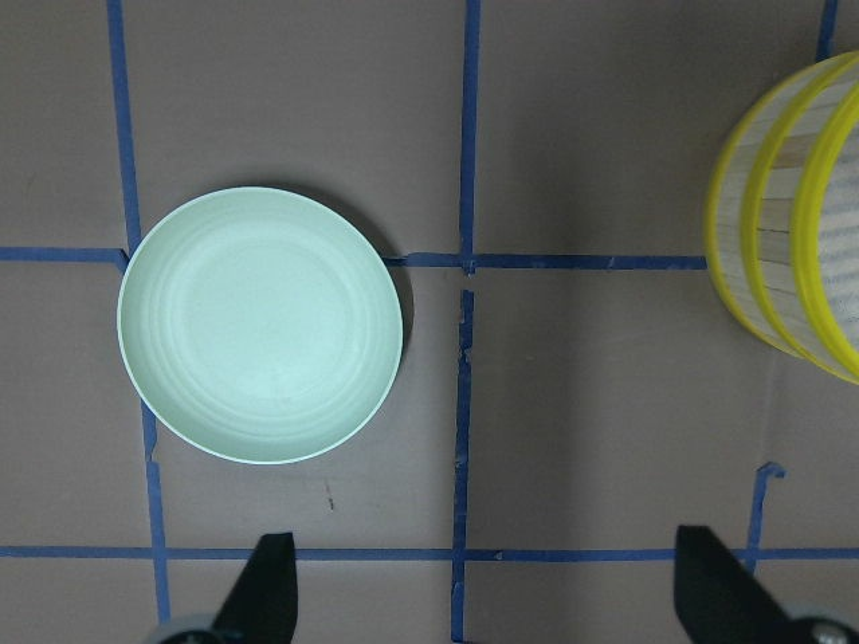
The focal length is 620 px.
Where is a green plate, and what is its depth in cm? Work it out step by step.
Location: (261, 321)
Edge pixels: (117, 325), (401, 325)
Apparent size = 401 - 117 = 284 px
True size ≈ 20.0 cm
Depth = focal length * true size / apparent size = 620 * 20.0 / 284 = 43.7 cm
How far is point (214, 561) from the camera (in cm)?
50.8
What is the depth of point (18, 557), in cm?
50.5
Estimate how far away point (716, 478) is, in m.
0.50
